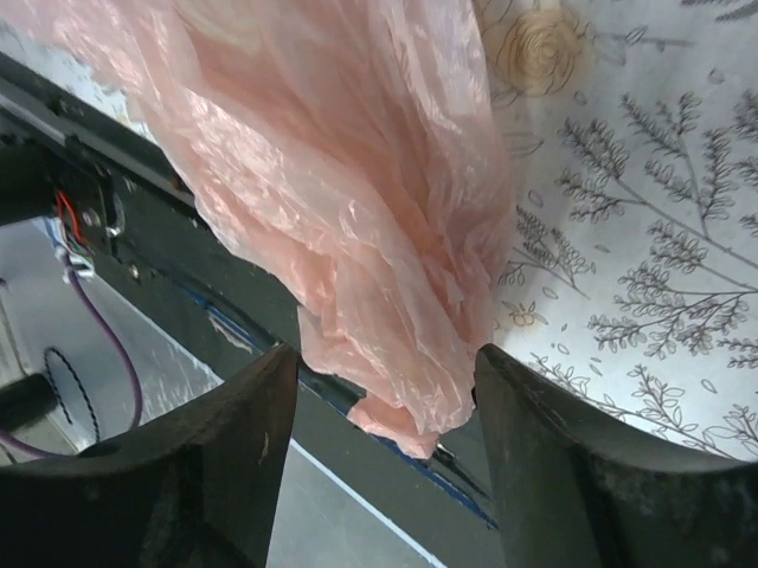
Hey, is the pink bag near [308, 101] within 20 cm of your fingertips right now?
Yes.

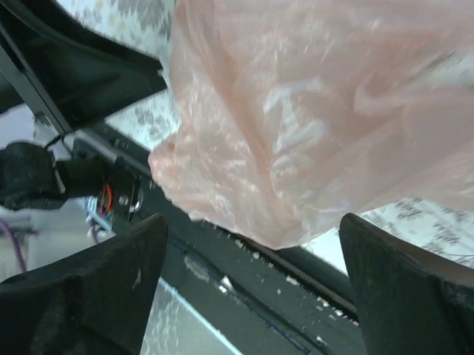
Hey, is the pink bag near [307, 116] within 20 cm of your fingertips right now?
Yes.

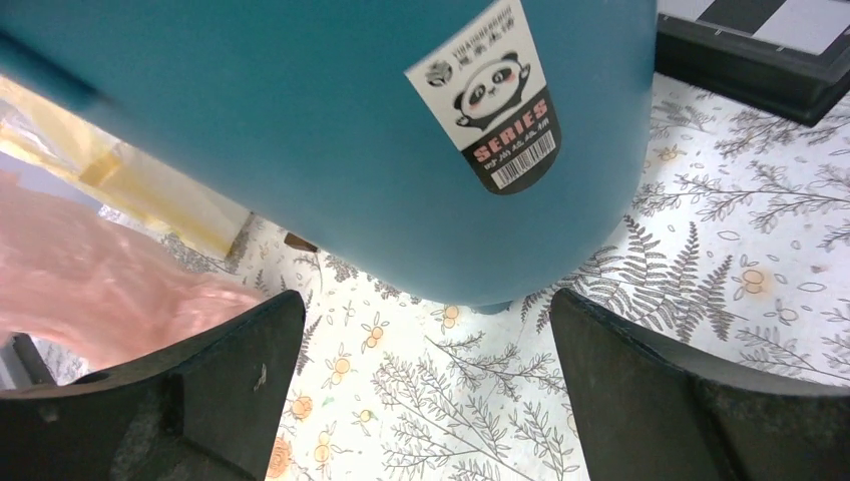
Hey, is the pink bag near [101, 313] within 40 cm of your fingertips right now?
Yes.

